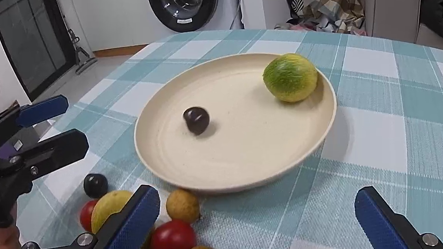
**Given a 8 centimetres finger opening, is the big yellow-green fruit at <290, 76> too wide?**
No.

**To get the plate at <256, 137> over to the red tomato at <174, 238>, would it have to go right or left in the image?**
Left.

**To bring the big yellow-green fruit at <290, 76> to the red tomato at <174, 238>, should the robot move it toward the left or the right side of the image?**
Left.

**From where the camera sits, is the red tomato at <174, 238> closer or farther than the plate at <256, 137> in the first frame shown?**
Closer.

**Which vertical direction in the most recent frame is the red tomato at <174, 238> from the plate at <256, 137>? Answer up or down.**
Down.

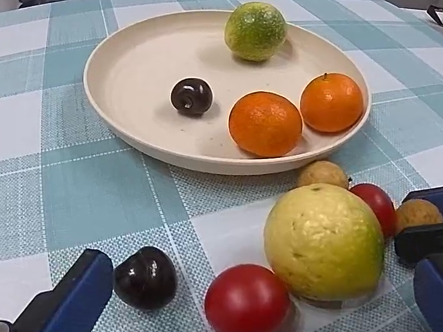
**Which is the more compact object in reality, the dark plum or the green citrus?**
The dark plum.

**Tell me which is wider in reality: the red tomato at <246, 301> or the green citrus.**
The green citrus.

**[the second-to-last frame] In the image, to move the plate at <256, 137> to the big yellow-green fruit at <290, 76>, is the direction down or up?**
Up.

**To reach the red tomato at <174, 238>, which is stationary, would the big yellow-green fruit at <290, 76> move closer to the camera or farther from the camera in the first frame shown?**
Closer.

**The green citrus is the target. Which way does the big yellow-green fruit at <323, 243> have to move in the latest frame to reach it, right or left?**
Left.

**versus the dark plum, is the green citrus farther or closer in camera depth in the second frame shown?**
Farther.

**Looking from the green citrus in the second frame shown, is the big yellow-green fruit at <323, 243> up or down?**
Down.

